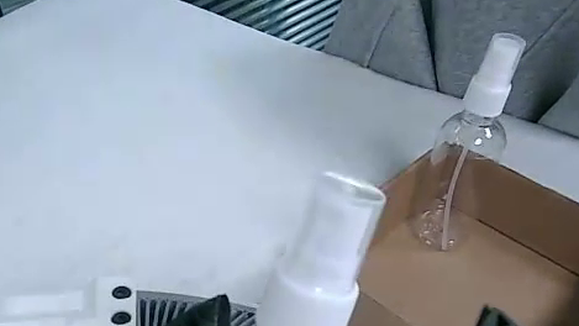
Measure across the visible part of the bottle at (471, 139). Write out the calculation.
True size ~ 14.9 cm
Endpoints: (421, 241), (522, 39)
Apparent size = sqrt((522 - 421)**2 + (241 - 39)**2) = 226 px
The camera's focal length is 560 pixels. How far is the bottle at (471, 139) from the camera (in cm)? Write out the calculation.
Distance from the camera = focal length * true size / apparent size = 560 * 14.9 / 226 = 36.9 cm
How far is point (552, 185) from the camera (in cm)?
45.4
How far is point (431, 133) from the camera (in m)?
0.509
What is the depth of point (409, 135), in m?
0.507
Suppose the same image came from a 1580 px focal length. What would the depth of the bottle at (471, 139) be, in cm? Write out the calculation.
Distance from the camera = focal length * true size / apparent size = 1580 * 14.9 / 226 = 104.2 cm
